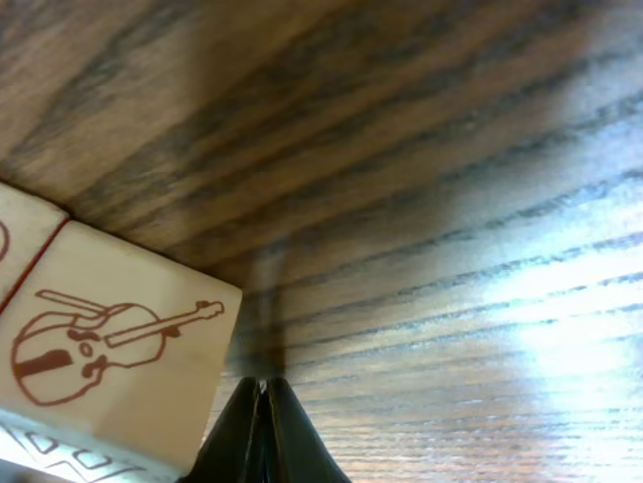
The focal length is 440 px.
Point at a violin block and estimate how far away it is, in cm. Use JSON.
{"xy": [91, 373], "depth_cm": 6.3}
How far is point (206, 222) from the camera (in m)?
0.065
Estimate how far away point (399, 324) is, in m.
0.074
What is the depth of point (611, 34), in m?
0.038
